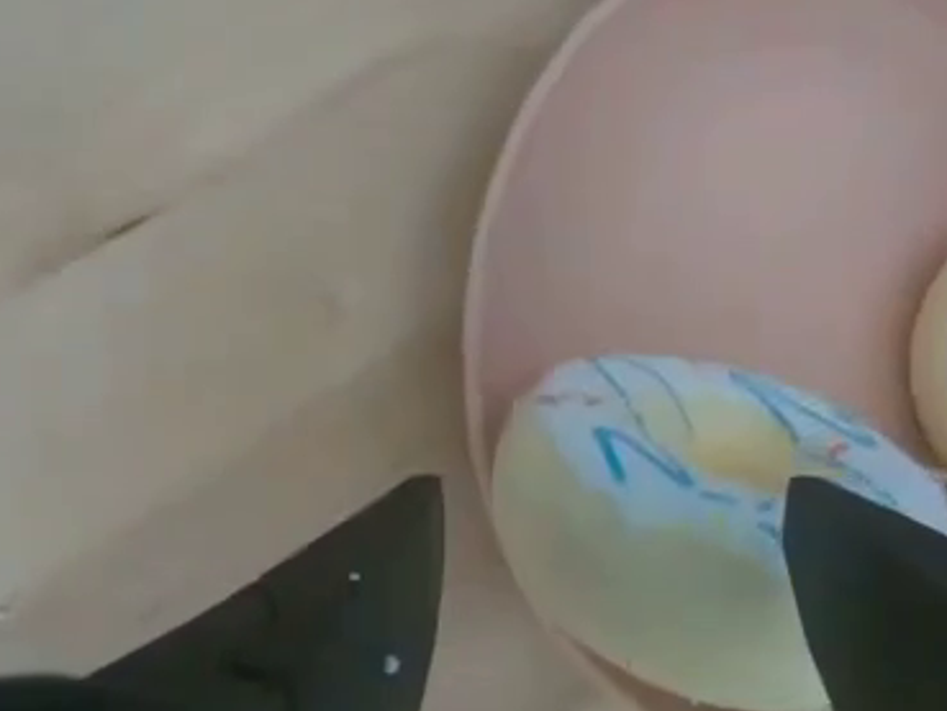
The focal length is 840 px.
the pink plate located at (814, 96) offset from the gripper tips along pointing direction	12.6 centimetres
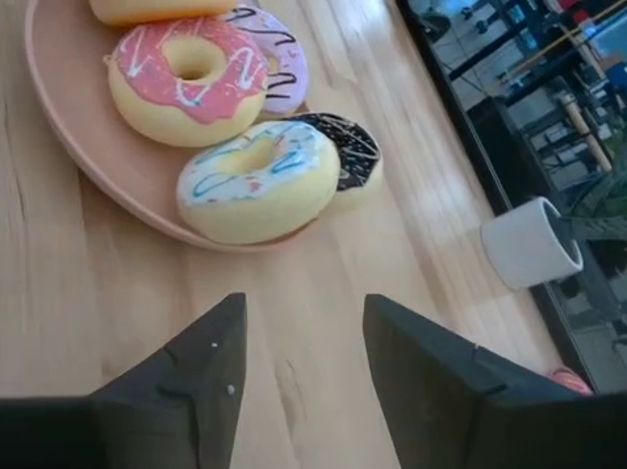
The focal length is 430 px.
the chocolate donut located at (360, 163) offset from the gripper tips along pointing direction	16.4 centimetres
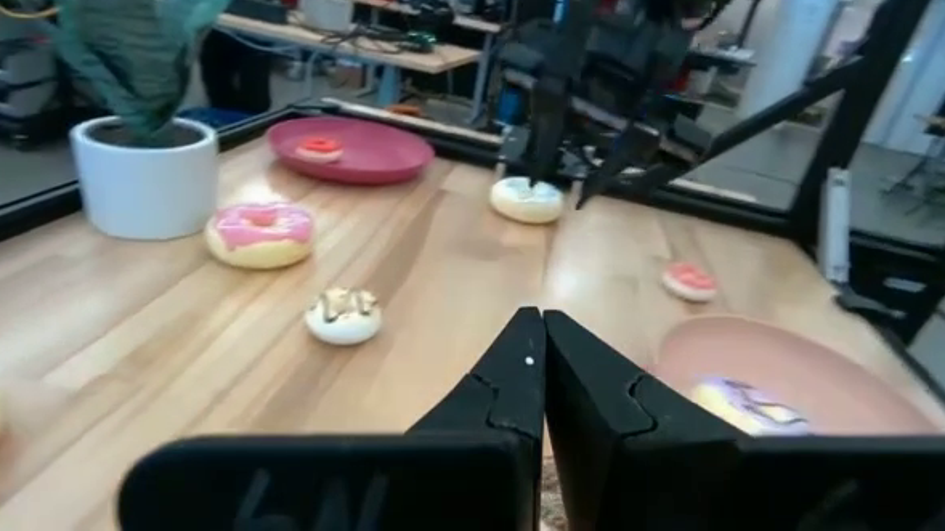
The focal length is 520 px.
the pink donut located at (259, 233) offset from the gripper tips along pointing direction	27.8 centimetres
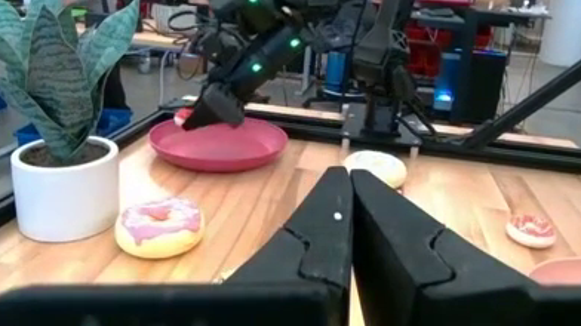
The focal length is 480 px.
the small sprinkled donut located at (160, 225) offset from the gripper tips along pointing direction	28.1 centimetres
